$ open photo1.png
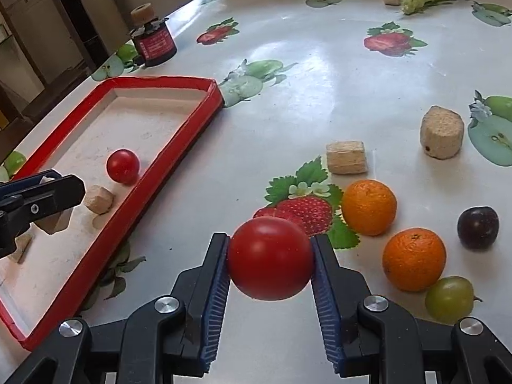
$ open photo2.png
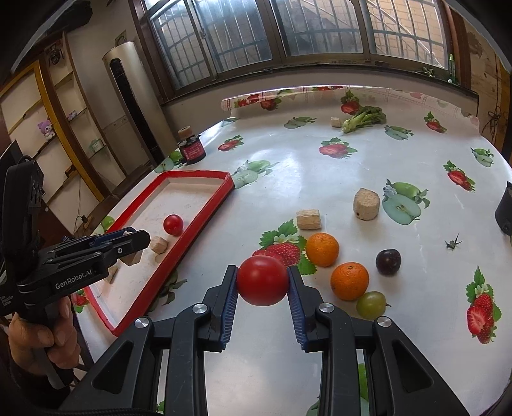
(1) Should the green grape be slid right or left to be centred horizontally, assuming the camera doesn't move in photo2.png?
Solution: Left.
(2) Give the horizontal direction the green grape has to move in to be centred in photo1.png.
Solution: Left.
